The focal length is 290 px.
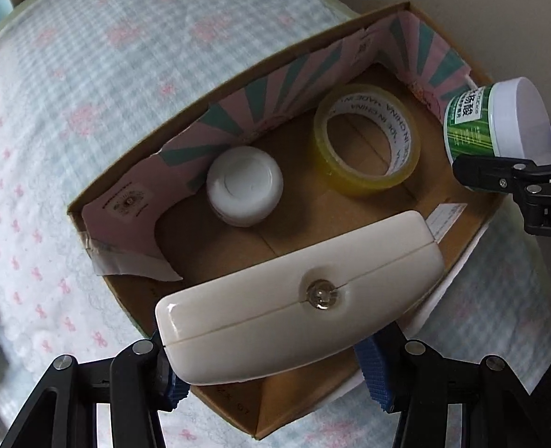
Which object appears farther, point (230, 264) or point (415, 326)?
point (230, 264)

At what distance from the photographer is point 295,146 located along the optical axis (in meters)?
0.251

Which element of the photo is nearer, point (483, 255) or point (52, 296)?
point (52, 296)

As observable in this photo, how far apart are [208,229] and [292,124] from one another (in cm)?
12.0

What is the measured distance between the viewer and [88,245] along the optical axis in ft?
0.438

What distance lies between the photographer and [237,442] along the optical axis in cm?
21.2

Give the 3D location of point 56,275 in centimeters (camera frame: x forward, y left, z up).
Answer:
(21.6, 21.2, -5.0)

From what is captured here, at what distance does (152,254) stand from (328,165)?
14.8 cm

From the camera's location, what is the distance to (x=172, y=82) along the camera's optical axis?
9.90 inches

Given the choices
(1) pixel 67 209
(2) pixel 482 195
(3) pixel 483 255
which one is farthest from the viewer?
(3) pixel 483 255

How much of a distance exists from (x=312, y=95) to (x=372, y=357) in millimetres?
209

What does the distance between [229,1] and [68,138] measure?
0.813 feet

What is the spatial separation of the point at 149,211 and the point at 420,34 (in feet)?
0.917

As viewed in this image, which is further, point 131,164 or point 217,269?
point 217,269

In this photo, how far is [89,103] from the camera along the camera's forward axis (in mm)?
239

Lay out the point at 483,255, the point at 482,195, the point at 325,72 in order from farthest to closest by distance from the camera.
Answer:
the point at 483,255
the point at 325,72
the point at 482,195

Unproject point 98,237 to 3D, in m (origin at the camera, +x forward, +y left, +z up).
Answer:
(0.144, 0.102, -0.008)

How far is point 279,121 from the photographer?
23.6 cm

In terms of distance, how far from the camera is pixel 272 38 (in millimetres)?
269

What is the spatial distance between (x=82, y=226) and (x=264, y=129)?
0.521 ft

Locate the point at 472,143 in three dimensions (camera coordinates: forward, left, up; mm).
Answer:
(128, -109, 44)

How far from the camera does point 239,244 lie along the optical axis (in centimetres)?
23.6

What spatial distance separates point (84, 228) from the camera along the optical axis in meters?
0.137
